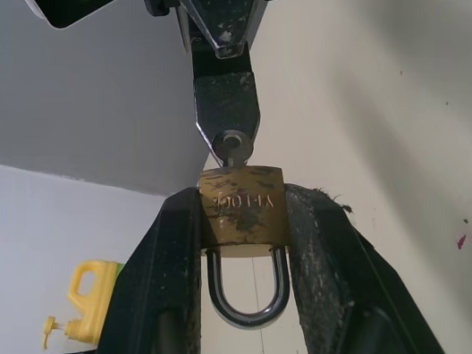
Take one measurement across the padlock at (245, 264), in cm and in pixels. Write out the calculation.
Actual size ≈ 4.1 cm
Endpoints: (244, 166), (246, 328)
Size in pixels = √((246 - 244)² + (328 - 166)²) = 162 px
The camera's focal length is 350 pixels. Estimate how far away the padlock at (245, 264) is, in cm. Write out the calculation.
Depth = focal length · actual size / size in pixels = 350 · 4.1 / 162 = 8.9 cm
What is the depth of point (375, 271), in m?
0.063
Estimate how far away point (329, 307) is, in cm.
6.3
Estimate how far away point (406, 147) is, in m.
0.198
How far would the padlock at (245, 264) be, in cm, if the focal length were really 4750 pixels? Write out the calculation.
Depth = focal length · actual size / size in pixels = 4750 · 4.1 / 162 = 120.2 cm
